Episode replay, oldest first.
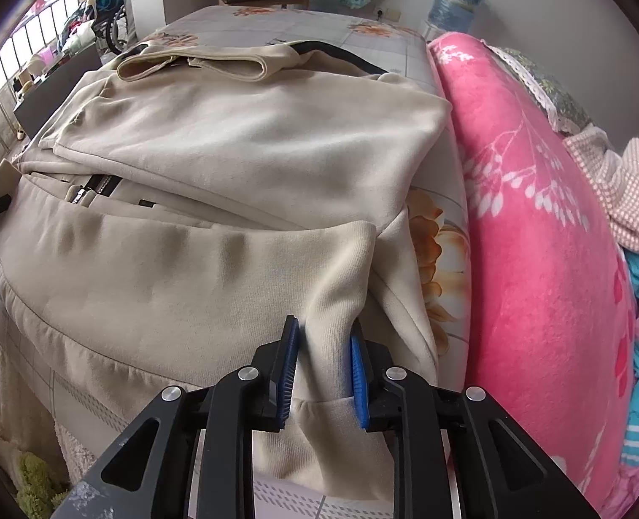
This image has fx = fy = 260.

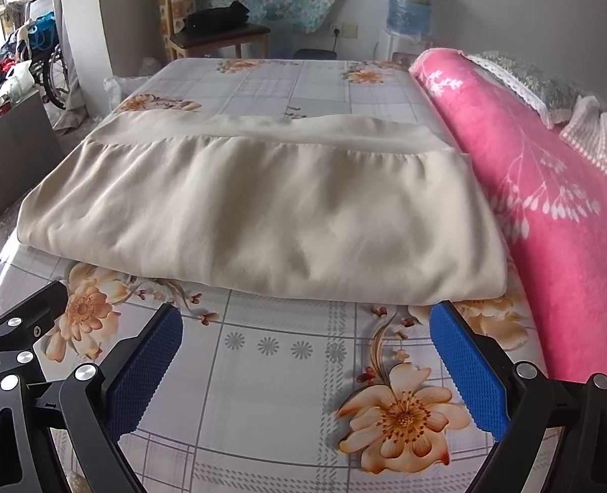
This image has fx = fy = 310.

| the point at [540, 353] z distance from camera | 19.0 cm |
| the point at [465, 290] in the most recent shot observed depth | 21.5 cm |
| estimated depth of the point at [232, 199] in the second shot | 25.5 cm |
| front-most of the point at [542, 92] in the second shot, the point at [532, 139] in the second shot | the point at [532, 139] in the second shot |
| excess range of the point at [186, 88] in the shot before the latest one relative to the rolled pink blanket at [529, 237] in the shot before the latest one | 3.7 cm |
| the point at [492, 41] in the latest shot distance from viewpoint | 138.7 cm |
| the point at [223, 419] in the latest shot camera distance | 18.1 cm |
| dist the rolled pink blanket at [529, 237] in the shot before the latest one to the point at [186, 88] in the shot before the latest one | 33.6 cm |
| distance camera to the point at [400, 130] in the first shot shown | 16.5 cm |
